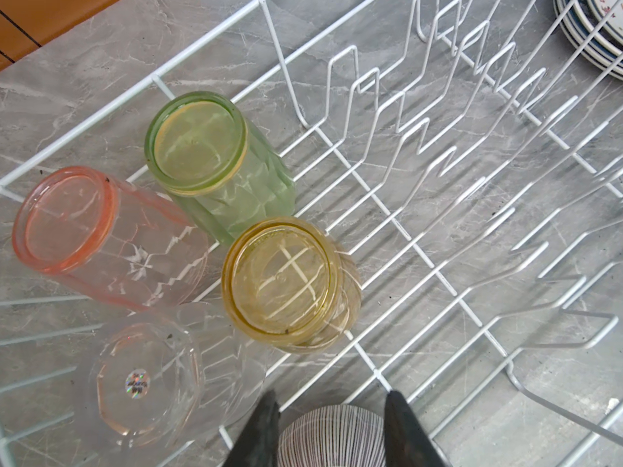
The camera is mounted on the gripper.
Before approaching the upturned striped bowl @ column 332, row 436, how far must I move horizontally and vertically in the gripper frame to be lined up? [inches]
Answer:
right 0.1, down 4.4
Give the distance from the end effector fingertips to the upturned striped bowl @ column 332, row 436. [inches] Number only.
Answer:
5.0
